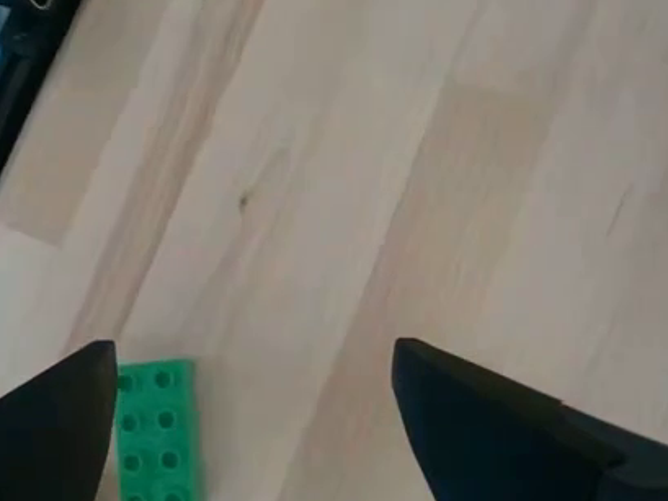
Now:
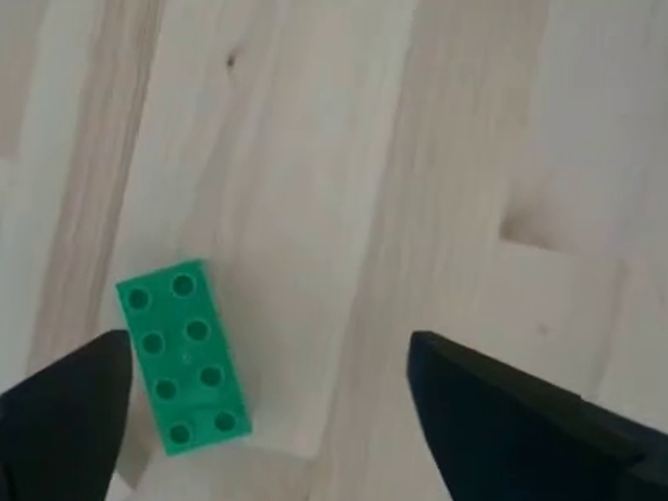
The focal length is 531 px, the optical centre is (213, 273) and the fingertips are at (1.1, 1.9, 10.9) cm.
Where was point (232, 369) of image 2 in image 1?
[189, 457]
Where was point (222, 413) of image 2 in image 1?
[172, 494]
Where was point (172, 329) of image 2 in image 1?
[146, 414]
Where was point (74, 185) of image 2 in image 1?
[100, 280]
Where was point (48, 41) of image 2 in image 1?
[104, 164]
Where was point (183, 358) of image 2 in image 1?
[151, 440]
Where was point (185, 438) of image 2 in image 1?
out of view
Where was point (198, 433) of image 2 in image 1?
out of view
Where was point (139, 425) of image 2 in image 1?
[109, 487]
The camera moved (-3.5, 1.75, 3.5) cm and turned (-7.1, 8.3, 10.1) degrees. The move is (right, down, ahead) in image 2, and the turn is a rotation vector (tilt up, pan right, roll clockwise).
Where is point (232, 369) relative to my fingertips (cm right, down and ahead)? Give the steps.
Same point in image 1: (189, 457)
Lens distortion: small
Corrected for the turn = (189, 457) rotated by (7.1, -8.3, -10.1) degrees = (140, 396)
Shift in x = 140 - 232 = -92 px
Pixels from centre = 140 - 213 = -73 px
Depth = (focal length * move right - pixels from centre * move ahead) / shift = (531 * (-3.5) - (-73) * 3.5) / (-92) = (-1858.5 - (-255.5)) / (-92) = -1603 / (-92) = 17.4 cm
Right of the camera = (x - centre x) * depth / focal length = (232 - 213) * 17.4 / 531 = 0.6 cm
Down from the camera = (y - centre y) * depth / focal length = (369 - 273) * 17.4 / 531 = 3.1 cm
From the fingertips = (right, down, depth) - fingertips = (0.6, 3.1, 17.4) - (1.1, 1.9, 10.9) = (-0.5, 1.2, 6.5) cm
Between the fingers? no
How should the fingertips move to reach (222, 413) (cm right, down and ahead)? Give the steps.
Same point in image 1: (172, 494)
Lens distortion: small
Corrected for the turn = (172, 494) rotated by (7.1, -8.3, -10.1) degrees = (130, 434)
Shift in x = 130 - 222 = -92 px
Pixels from centre = 130 - 213 = -83 px
Depth = (focal length * move right - pixels from centre * move ahead) / shift = (531 * (-3.5) - (-83) * 3.5) / (-92) = (-1858.5 - (-290.5)) / (-92) = -1568 / (-92) = 17.0 cm
Right of the camera = (x - centre x) * depth / focal length = (222 - 213) * 17.0 / 531 = 0.3 cm
Down from the camera = (y - centre y) * depth / focal length = (413 - 273) * 17.0 / 531 = 4.5 cm
From the fingertips = (right, down, depth) - fingertips = (0.3, 4.5, 17.0) - (1.1, 1.9, 10.9) = (-0.8, 2.6, 6.1) cm
Between the fingers? no
